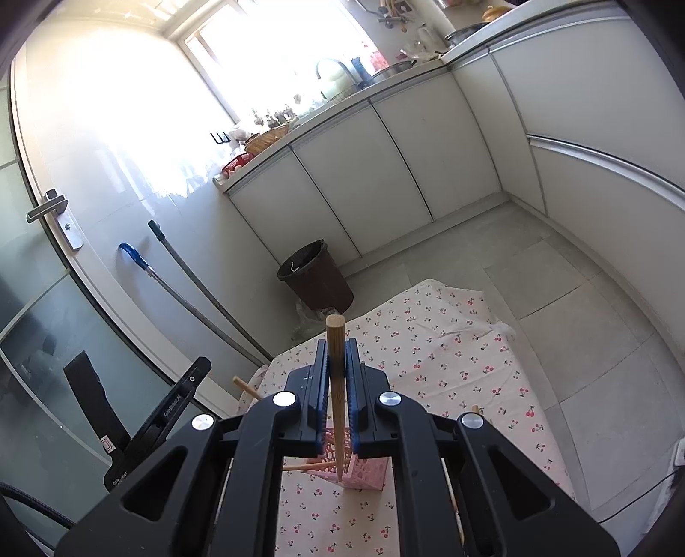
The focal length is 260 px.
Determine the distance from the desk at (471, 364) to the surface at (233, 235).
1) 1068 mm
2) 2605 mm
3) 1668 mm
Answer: 1
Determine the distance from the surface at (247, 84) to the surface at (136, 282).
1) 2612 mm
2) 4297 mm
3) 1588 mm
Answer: 3
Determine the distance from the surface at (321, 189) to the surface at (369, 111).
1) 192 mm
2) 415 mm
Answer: 2
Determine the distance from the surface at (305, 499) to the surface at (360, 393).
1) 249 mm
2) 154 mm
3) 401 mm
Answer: 3
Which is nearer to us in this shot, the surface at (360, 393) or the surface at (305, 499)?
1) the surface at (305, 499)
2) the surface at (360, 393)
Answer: 2
